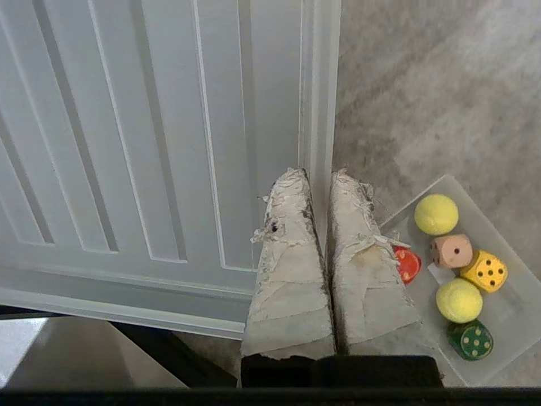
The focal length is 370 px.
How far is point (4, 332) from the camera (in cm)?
37.8
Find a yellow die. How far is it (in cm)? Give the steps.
Position in the image: (484, 270)
Edge pixels: (473, 263), (504, 282)
Span in pixels = sqrt((504 - 473)^2 + (282 - 263)^2) = 36 px
Real span ≈ 5.3 cm
Depth = focal length * real span / span in pixels = 370 * 5.3 / 36 = 54.5 cm
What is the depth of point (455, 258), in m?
0.549
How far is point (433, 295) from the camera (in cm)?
59.2
